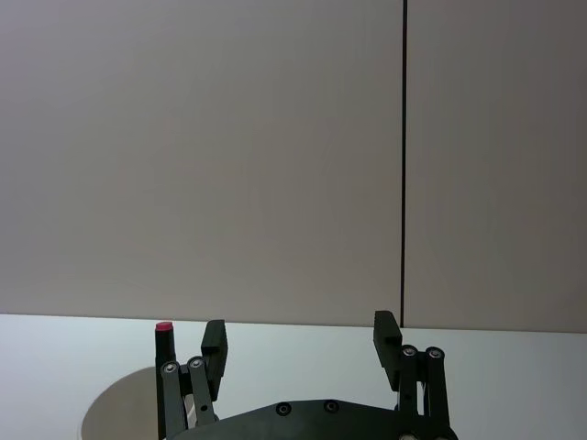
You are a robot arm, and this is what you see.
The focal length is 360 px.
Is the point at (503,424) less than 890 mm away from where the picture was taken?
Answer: Yes.
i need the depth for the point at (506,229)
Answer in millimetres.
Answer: 426 mm.
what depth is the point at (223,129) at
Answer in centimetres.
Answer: 44.0 cm.
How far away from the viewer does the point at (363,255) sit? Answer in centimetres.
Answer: 47.3 cm.
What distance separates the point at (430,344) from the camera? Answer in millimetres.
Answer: 471 mm.
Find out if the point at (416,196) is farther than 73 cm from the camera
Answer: No.
